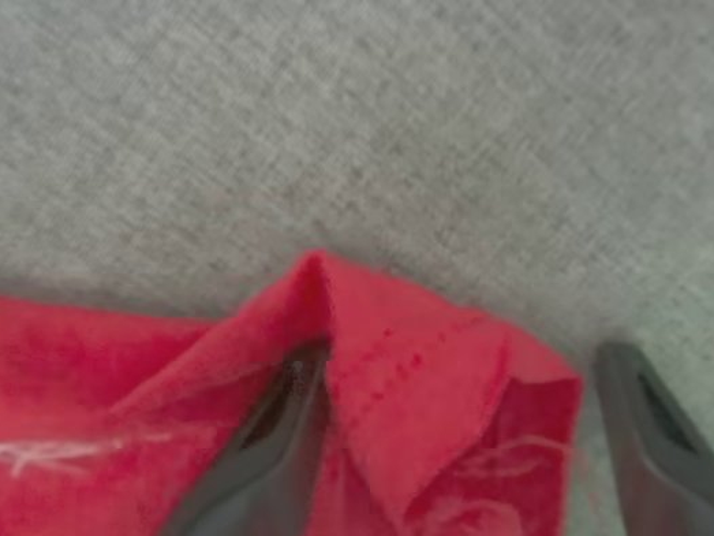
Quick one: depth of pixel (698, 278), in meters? 0.083 meters.
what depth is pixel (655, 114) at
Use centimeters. Approximately 7.9 centimeters.
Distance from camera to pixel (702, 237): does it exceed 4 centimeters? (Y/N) Y
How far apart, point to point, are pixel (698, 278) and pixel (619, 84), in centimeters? Roughly 2.7 centimeters in a straight line.
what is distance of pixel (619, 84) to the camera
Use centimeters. Roughly 7.8 centimeters from the viewpoint.
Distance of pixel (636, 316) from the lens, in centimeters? Somewhere near 8.6 centimeters.
